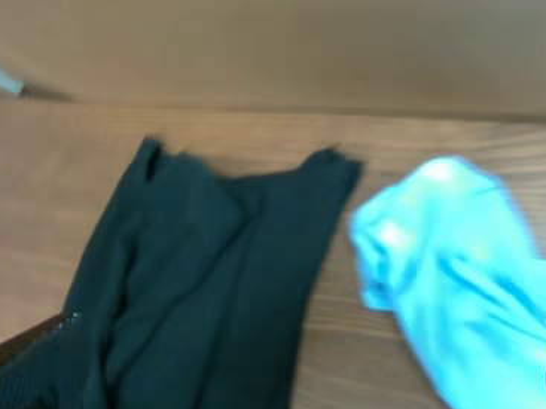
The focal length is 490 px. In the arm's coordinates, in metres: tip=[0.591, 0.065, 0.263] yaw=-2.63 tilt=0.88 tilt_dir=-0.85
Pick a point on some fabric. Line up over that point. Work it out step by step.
Fabric: at (204, 256)
Where the gripper would land: (411, 365)
Error right in the picture ≈ -0.150 m
Error up in the picture ≈ 0.076 m
Picture right, in the arm's axes = (cos(yaw), sin(yaw)) = (cos(-2.63), sin(-2.63)) = (-0.872, -0.490)
Picture up, in the arm's axes = (-sin(yaw), cos(yaw)) = (0.490, -0.872)
Move = error right × picture right + error up × picture up = -0.150 × (-0.872, -0.490) + 0.076 × (0.490, -0.872) = (0.168, 0.007) m
Target = tip + move = (0.591, 0.065) + (0.168, 0.007) = (0.759, 0.072) m
Distance to move = √(0.168² + 0.007²) = 0.168 m
Already lined up (within 0.02 m)? 0.168 ≥ 0.02, so no
